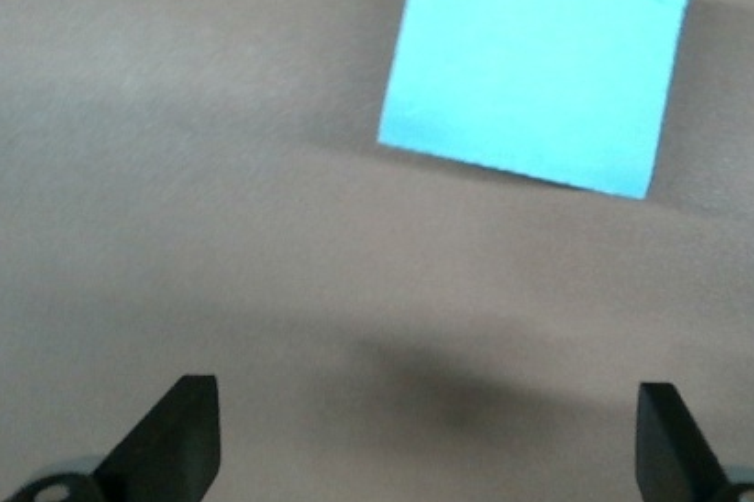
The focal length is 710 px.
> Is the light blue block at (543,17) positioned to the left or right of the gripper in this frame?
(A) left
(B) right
B
